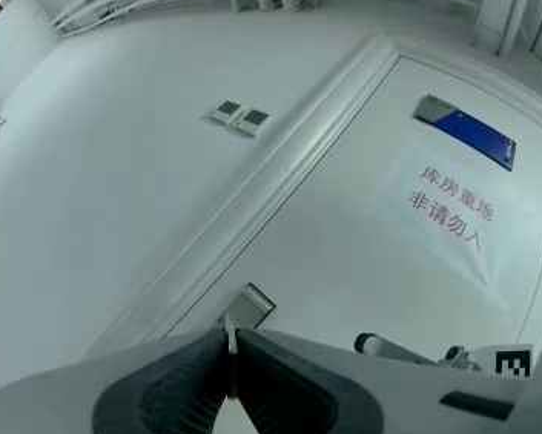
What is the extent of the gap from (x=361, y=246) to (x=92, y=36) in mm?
3664

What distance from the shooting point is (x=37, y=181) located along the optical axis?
2.649 feet

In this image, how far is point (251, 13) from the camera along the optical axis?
3.379ft

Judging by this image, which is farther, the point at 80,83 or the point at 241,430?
the point at 80,83

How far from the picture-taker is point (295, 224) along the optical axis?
19.68 inches

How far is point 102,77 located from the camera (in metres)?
1.128

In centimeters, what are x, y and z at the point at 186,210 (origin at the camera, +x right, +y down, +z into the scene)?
(-21.1, -1.6, 55.6)

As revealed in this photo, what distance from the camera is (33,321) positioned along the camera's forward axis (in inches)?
19.22

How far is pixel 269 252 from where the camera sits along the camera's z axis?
1.585 feet

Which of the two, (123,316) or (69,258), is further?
(69,258)

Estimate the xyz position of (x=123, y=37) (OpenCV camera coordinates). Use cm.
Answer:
(-119.0, -157.1, 143.3)

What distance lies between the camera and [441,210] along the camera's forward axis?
45.6 cm

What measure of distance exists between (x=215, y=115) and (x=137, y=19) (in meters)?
2.163

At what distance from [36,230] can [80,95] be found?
1.013 m

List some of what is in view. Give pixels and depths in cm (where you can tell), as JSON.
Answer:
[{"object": "lock", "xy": [254, 304], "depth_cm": 43.5}, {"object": "key", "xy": [231, 344]}]

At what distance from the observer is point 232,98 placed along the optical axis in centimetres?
70.4

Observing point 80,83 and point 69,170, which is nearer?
point 69,170

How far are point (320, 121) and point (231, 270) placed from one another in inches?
17.00
